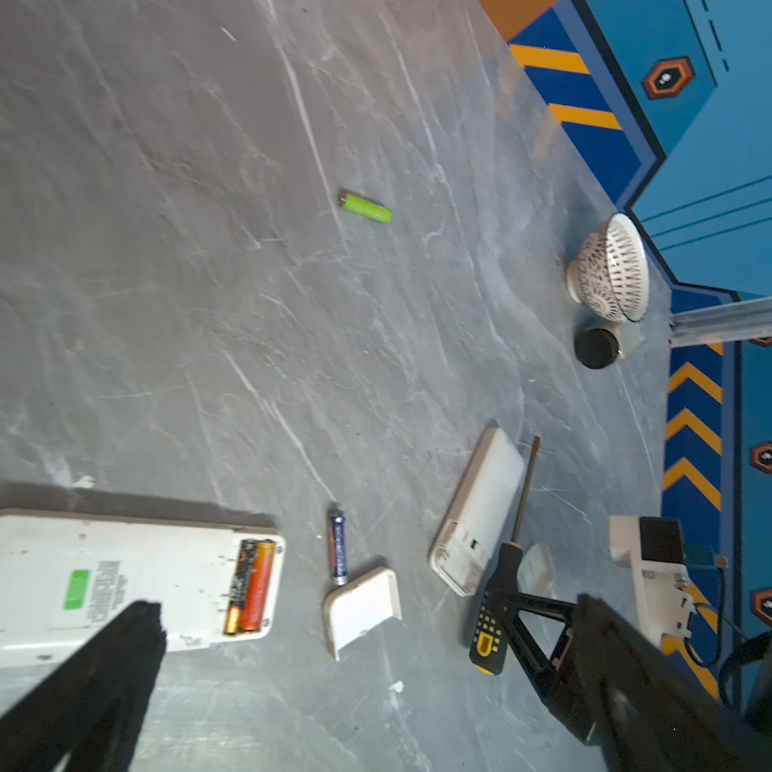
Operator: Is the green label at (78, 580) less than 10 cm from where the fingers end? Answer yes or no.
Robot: no
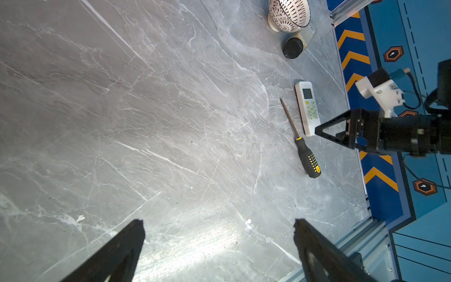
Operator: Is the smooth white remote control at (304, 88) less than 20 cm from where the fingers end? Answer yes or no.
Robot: no
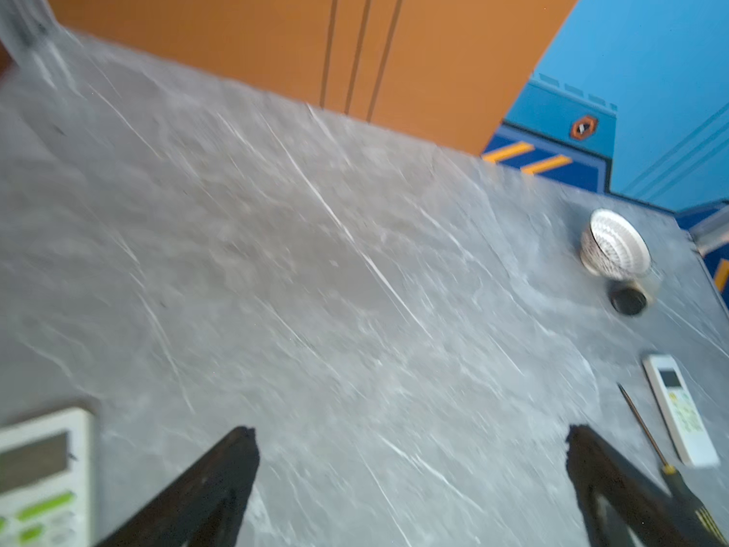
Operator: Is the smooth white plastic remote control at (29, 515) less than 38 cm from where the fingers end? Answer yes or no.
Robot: yes
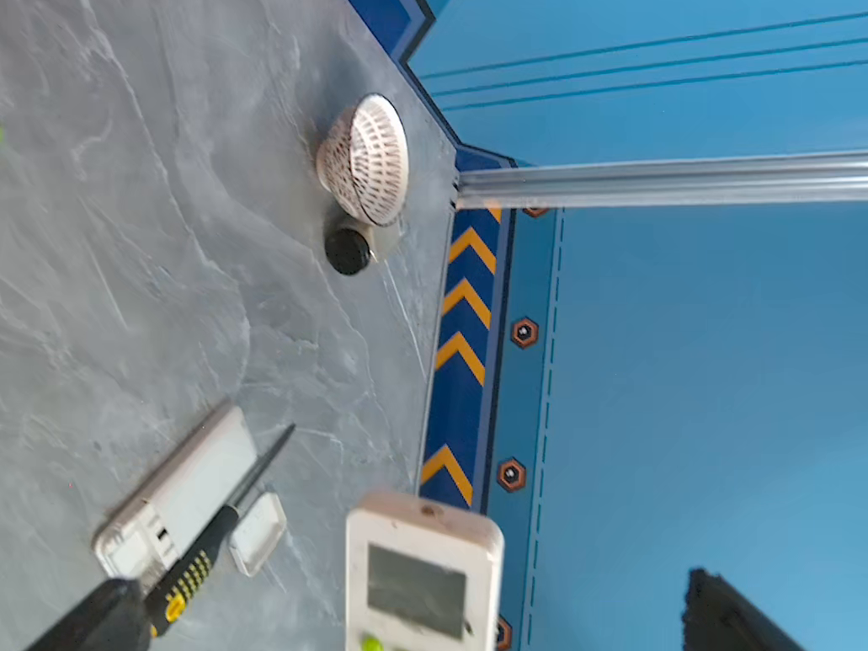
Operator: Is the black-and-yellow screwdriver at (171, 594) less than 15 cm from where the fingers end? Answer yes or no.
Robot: no
